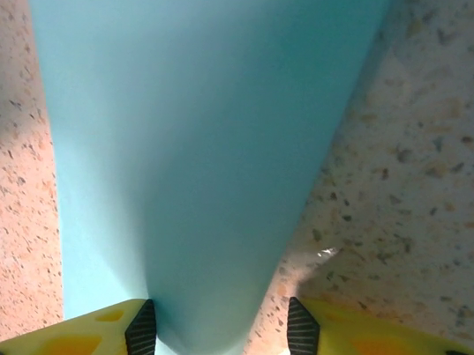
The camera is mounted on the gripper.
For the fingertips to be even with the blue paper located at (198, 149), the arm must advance 1.7 centimetres.
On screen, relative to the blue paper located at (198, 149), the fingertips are lower.
